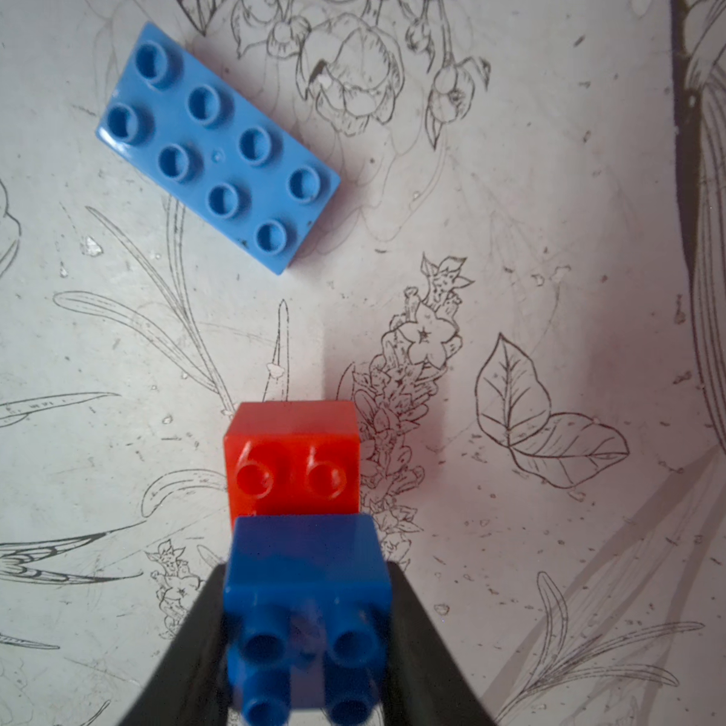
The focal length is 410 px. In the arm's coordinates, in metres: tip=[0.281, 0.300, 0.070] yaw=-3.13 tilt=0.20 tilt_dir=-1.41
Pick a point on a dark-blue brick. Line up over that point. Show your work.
Dark-blue brick: at (305, 578)
Spot straight below the gripper: (307, 589)
Error right in the picture: about 0.000 m
Error up in the picture: about 0.015 m
Picture right, in the arm's axes = (cos(yaw), sin(yaw)) = (cos(-3.13), sin(-3.13)) = (-1.000, -0.012)
Picture up, in the arm's axes = (-sin(yaw), cos(yaw)) = (0.012, -1.000)
Move = error right * picture right + error up * picture up = 0.000 * (-1.000, -0.012) + 0.015 * (0.012, -1.000) = (0.000, -0.015) m
New position = tip + move = (0.281, 0.300) + (0.000, -0.015) = (0.281, 0.285) m
Distance to move = sqrt(0.000^2 + (-0.015)^2) = 0.015 m
Lined up already (within 0.02 m)? 0.015 < 0.02, so yes
